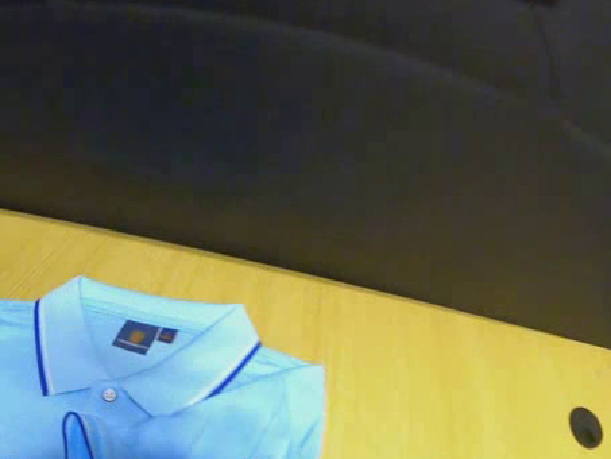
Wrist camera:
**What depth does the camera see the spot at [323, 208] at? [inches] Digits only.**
13.5

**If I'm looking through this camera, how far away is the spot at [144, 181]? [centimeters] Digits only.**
33.6

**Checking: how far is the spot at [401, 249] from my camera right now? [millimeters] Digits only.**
367

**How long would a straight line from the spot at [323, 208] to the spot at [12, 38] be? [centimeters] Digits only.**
27.4

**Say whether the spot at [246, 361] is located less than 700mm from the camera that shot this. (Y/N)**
Y

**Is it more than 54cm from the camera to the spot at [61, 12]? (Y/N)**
N

